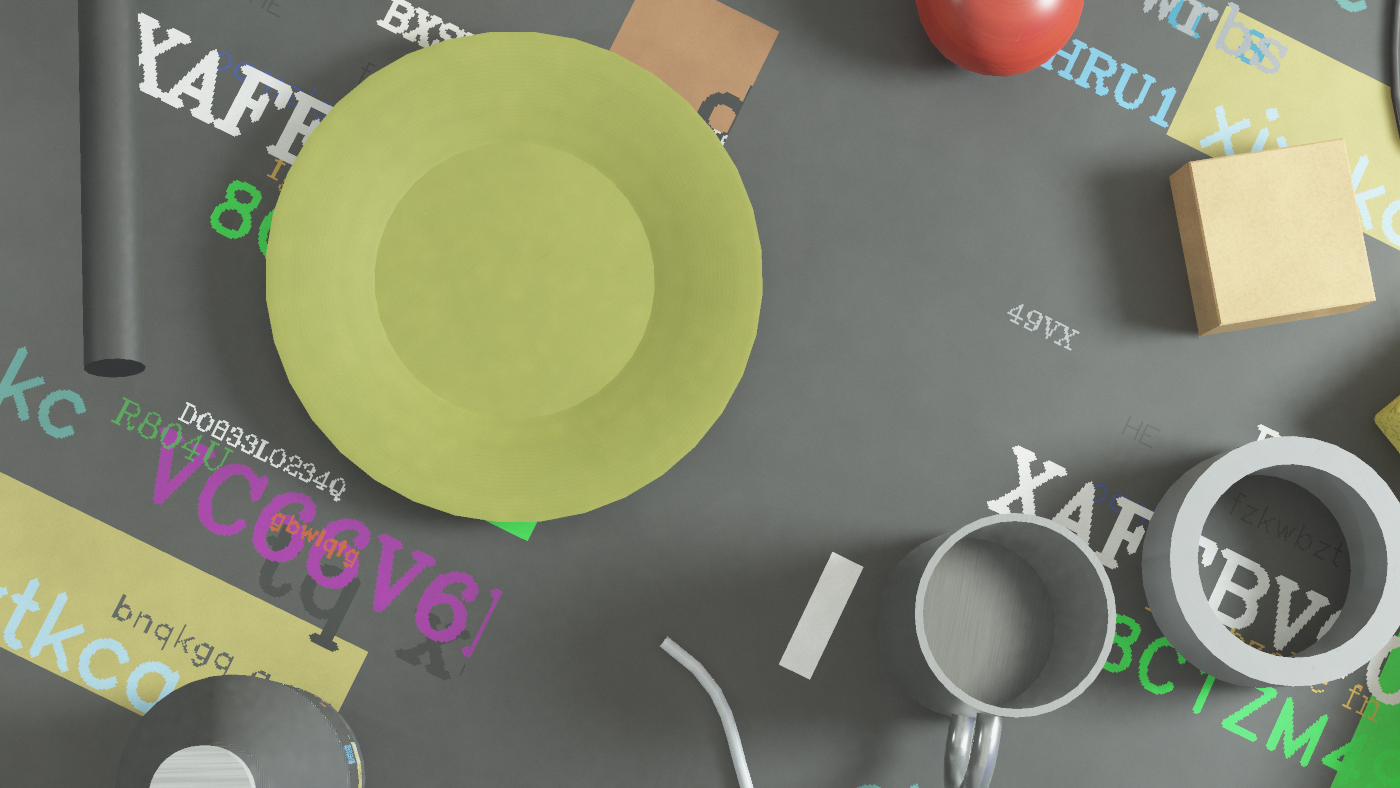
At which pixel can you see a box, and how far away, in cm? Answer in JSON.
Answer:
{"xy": [1271, 236], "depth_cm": 116.9}

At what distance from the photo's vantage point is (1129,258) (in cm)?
119.8

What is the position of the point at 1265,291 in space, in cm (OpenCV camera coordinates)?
(22.7, -4.1, 116.7)

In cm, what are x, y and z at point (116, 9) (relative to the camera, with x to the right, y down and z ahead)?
(-21.6, -14.2, 107.6)

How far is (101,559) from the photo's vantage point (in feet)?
3.774

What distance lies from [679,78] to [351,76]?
0.134 meters

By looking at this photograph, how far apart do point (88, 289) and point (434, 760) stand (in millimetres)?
240

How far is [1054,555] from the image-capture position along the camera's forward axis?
3.689 feet

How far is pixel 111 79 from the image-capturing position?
106.6 cm

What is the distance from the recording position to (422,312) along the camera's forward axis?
116.8 centimetres

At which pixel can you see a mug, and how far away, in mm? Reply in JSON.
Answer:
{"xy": [995, 630], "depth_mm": 1172}

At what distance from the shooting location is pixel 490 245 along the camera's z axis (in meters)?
1.173

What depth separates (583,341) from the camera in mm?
1172

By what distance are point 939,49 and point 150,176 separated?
0.322 metres

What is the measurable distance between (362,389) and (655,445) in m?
0.118

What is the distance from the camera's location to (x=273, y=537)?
1157 mm
